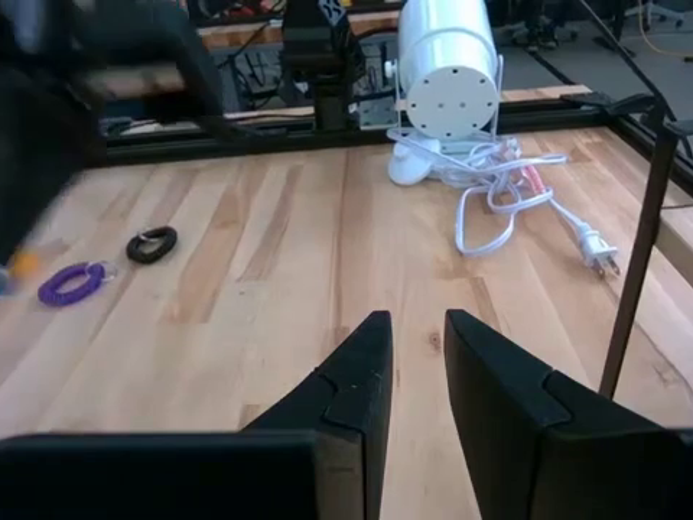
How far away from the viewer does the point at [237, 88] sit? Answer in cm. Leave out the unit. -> 162.6
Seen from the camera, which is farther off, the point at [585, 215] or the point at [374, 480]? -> point at [585, 215]
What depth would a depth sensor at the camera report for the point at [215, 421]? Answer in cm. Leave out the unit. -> 30.0
